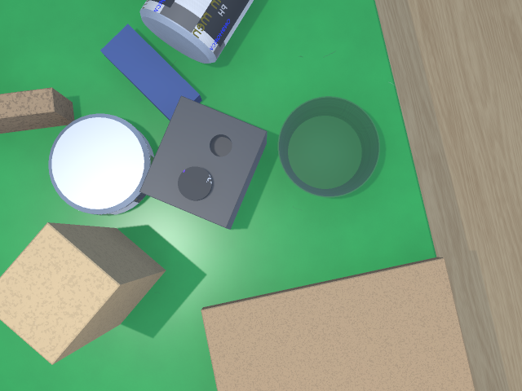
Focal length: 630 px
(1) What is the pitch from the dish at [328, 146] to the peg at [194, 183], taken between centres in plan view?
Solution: 11.2 cm
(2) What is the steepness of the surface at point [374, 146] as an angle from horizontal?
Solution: 75 degrees
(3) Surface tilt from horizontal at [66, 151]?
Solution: 0 degrees
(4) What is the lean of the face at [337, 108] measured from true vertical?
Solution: 15 degrees
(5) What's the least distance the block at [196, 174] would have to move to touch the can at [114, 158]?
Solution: 0.5 cm
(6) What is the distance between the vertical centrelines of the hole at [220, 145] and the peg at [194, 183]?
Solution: 3.6 cm
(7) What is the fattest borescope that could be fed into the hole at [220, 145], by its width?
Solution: 1.8 cm
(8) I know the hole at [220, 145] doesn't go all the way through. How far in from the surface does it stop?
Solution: 1.3 cm
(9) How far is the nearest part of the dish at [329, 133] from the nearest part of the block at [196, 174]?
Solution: 1.0 cm
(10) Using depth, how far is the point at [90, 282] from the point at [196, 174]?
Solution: 14.1 cm
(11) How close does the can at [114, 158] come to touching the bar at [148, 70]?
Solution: 2.6 cm
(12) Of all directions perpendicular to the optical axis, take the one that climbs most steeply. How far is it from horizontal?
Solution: 4 degrees
